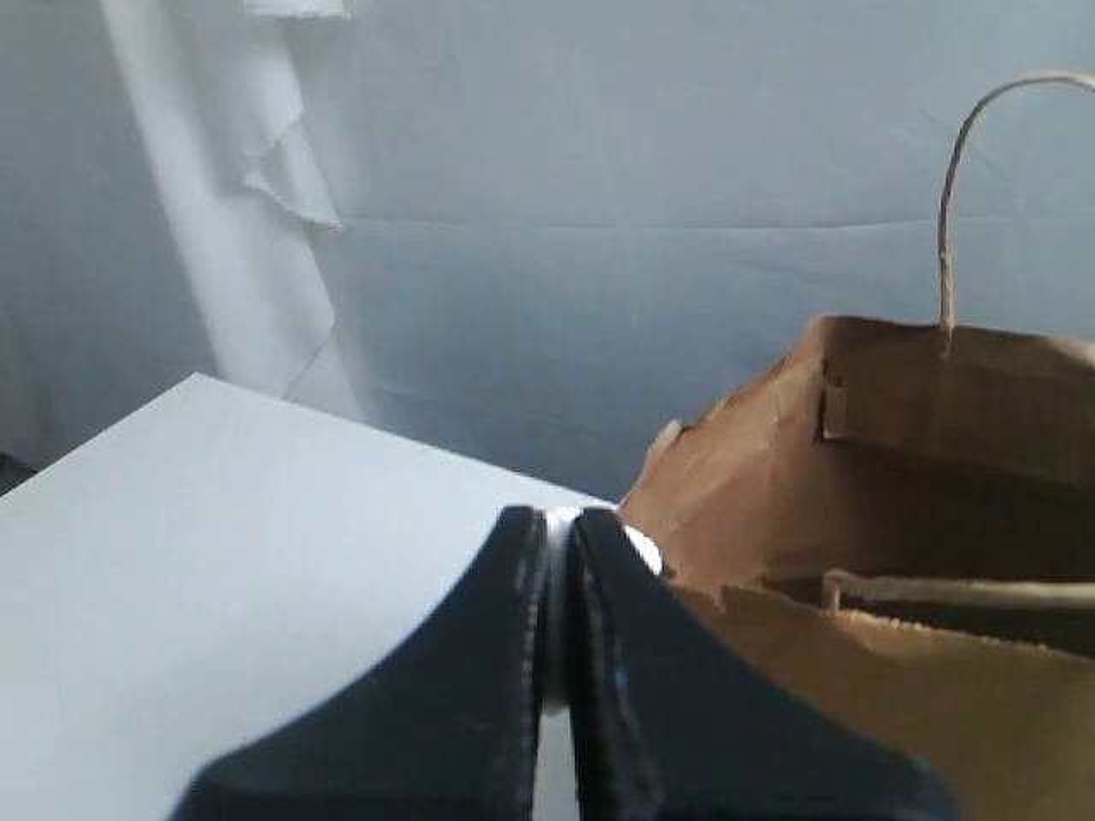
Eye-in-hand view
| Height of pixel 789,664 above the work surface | 252 mm. |
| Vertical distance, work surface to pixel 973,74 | 257 mm. |
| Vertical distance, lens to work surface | 450 mm. |
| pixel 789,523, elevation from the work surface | 152 mm. |
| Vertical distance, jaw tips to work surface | 356 mm. |
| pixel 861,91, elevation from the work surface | 244 mm. |
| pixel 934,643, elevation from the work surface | 266 mm. |
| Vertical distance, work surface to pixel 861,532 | 143 mm. |
